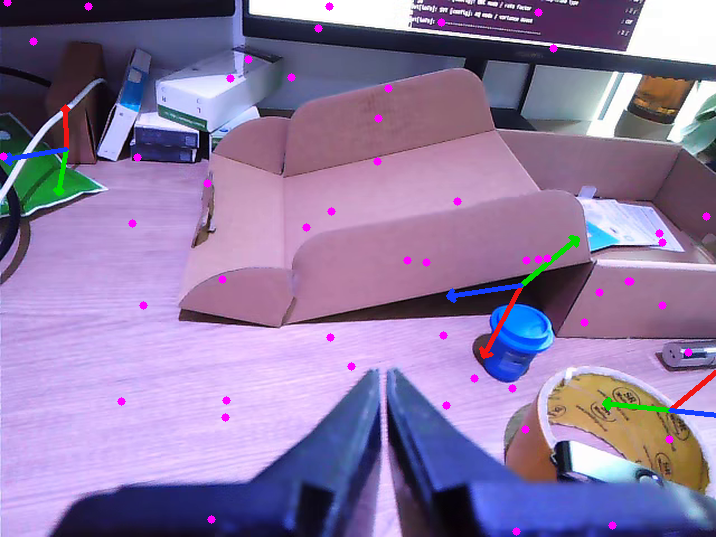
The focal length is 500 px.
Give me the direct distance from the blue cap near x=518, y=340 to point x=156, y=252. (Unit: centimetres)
26.4 cm
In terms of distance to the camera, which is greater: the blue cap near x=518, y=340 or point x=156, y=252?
point x=156, y=252
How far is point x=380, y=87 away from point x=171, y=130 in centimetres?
19.3 cm
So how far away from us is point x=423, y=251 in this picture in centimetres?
29.7 cm
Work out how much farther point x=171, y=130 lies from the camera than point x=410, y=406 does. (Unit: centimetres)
35.4 cm
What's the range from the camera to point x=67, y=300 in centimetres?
32.8 cm
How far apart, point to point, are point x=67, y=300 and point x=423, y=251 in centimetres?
23.0 cm
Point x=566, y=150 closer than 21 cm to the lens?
no
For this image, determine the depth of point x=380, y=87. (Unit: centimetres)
42.9 cm
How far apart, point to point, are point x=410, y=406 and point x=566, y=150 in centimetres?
43.0 cm
